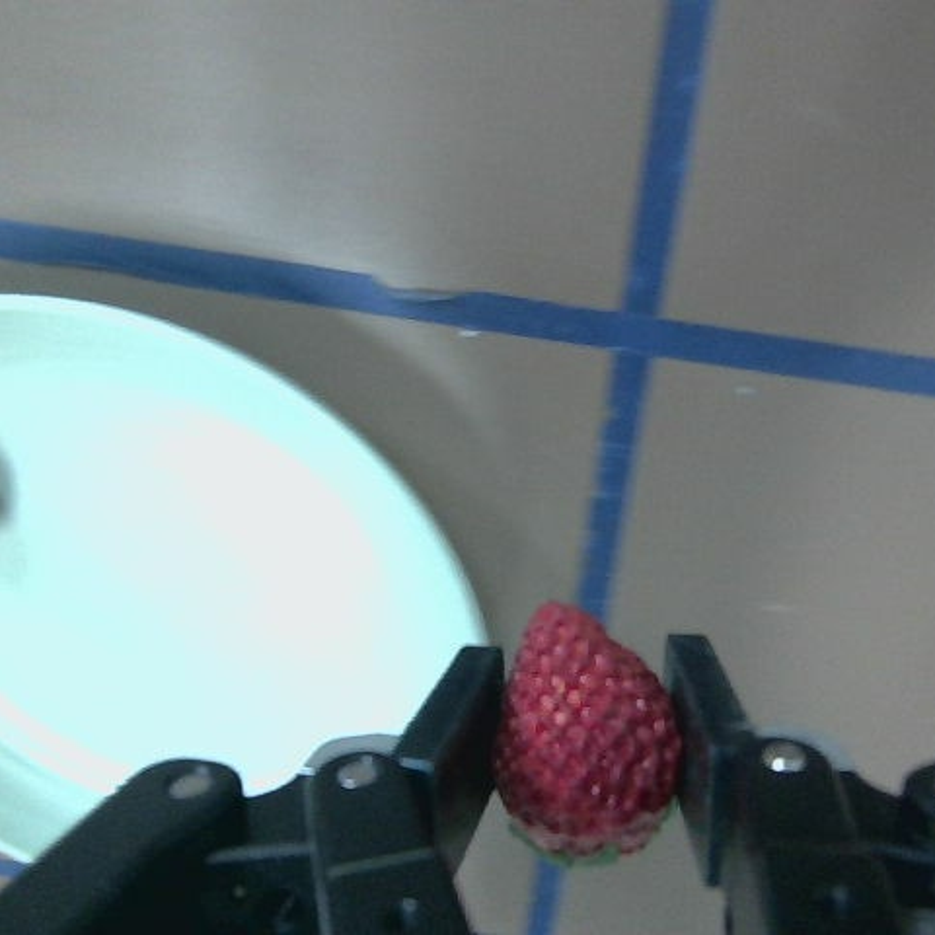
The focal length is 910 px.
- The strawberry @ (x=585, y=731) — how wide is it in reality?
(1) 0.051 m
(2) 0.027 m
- (2)
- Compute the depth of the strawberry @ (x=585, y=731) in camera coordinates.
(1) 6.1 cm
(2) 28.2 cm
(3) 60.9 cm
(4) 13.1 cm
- (4)
